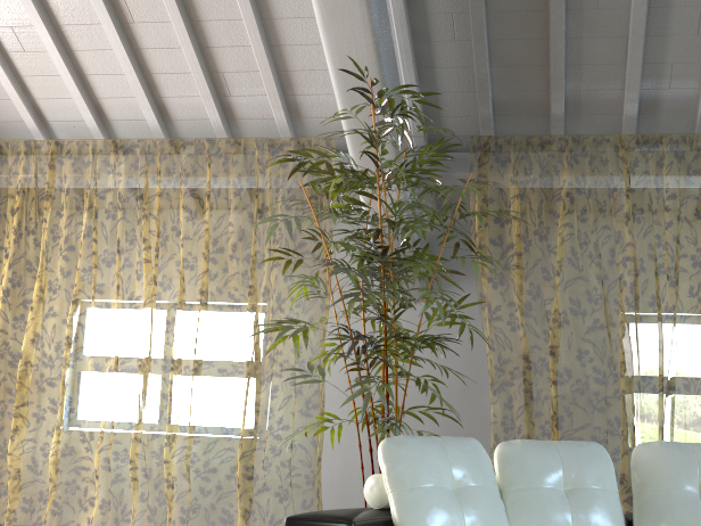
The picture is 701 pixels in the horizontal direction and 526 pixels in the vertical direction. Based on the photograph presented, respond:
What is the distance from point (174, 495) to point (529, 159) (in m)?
6.43

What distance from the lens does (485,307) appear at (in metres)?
11.7

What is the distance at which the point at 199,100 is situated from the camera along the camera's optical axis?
252 inches

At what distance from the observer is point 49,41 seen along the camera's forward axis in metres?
6.07

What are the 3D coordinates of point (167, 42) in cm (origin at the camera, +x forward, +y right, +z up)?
(603, -108, 131)

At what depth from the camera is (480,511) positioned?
360cm

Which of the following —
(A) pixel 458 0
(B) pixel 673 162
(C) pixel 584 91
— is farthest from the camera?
(B) pixel 673 162

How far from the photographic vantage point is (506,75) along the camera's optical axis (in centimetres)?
587

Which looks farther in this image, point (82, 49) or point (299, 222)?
point (82, 49)

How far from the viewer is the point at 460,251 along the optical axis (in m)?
6.91

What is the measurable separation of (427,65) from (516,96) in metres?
0.57

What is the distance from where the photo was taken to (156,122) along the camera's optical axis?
6.53m

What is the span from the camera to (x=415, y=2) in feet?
18.1

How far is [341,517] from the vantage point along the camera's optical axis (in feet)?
11.1

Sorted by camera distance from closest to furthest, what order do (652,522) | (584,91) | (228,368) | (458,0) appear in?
1. (652,522)
2. (458,0)
3. (584,91)
4. (228,368)

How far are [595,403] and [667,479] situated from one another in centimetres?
787

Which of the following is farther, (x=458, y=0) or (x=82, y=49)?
(x=82, y=49)

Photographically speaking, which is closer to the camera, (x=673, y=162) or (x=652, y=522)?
(x=652, y=522)

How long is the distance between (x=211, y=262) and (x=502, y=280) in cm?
437

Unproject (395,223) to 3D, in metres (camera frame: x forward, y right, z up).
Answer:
(4.67, 0.21, 0.18)

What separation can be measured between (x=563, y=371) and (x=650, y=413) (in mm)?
1071

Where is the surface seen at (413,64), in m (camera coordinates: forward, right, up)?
(5.81, 0.37, 1.15)

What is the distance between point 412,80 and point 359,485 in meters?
2.73
